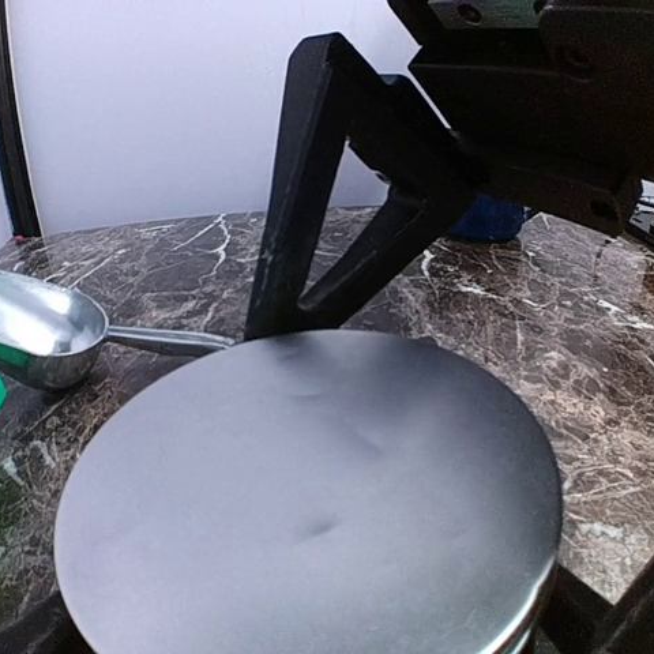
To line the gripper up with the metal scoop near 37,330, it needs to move 140 millimetres left.
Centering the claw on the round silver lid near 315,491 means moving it 2 millimetres left and 39 millimetres up.
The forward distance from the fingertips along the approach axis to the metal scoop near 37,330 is 127 millimetres.
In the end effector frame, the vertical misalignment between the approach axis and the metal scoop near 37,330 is 1 millimetre up.
